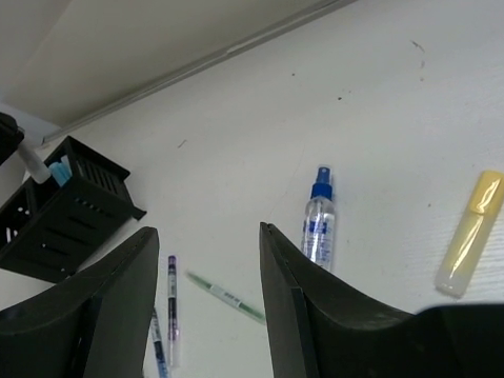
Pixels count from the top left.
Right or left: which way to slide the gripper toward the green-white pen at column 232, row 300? Easy: right.
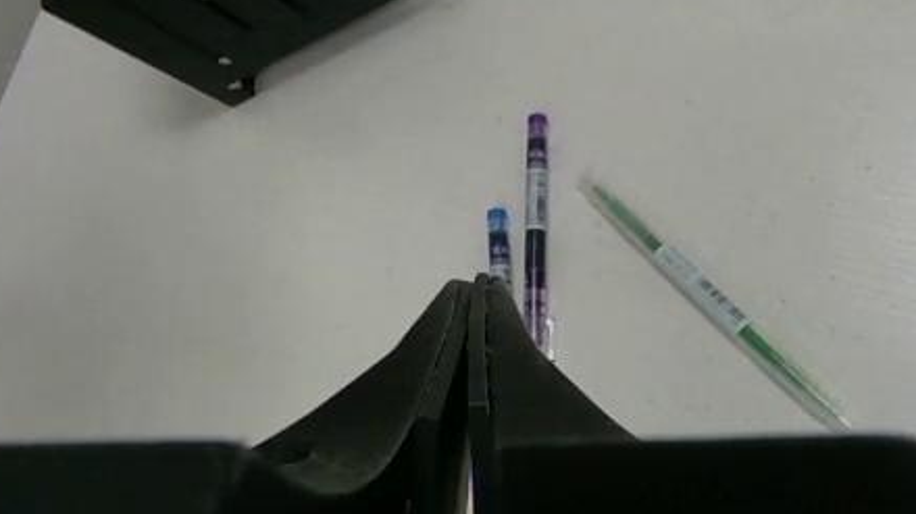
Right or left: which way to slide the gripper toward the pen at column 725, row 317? Easy: right.
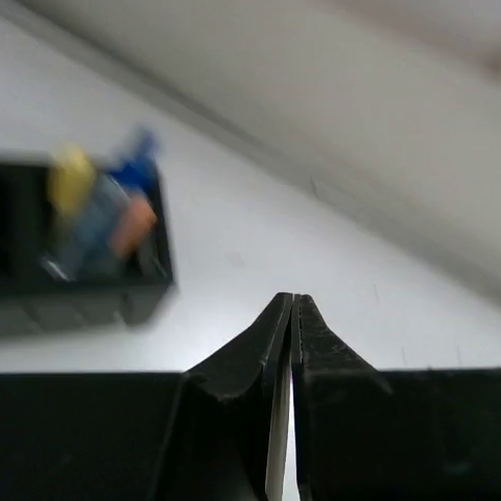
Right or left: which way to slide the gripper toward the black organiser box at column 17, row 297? Easy: left.
